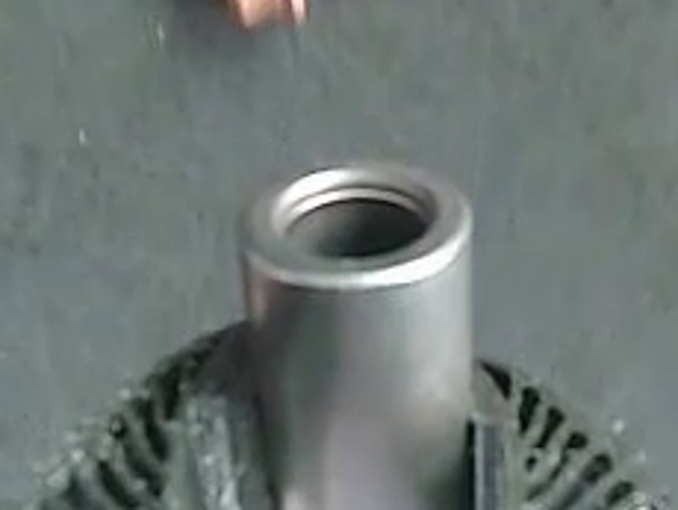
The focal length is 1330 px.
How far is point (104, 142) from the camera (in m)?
0.22
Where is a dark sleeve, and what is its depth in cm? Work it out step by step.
Position in the image: (358, 337)
Endpoints: (253, 393), (477, 379)
Apparent size = √((477 - 253)² + (393 - 379)²) = 224 px
Physical size ≈ 1.9 cm
Distance from the camera = focal length · physical size / apparent size = 1330 · 1.9 / 224 = 11.3 cm
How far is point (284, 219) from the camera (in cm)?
11.4
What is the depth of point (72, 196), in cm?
22.1
